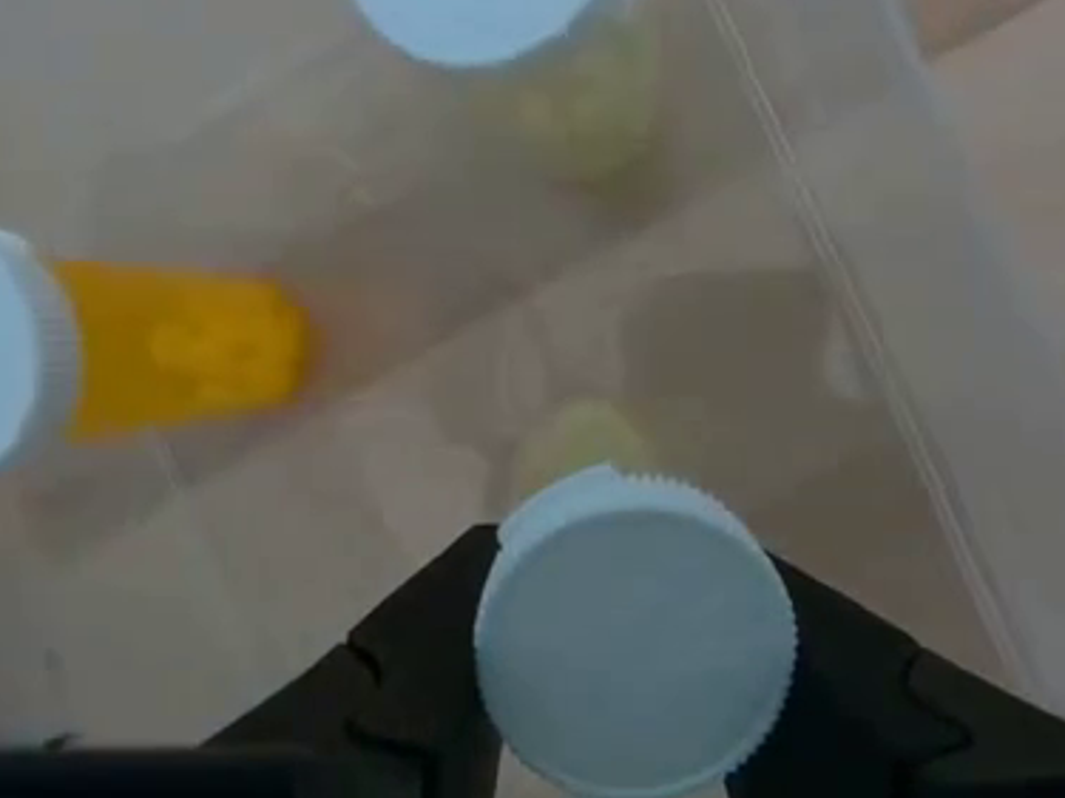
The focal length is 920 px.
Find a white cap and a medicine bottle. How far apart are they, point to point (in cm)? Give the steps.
White cap: pixel (637, 748), depth ≈ 7.2 cm
Medicine bottle: pixel (637, 629), depth ≈ 7.1 cm
Difference across the image ≈ 1.0 cm
Depth difference = 7.2 - 7.1 = 0.1 cm
Distance = √(difference across the image² + depth difference²) = √(1.0² + 0.1²) = 1.0 cm
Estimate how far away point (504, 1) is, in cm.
7.7
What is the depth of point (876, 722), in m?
0.06
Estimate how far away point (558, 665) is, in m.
0.07
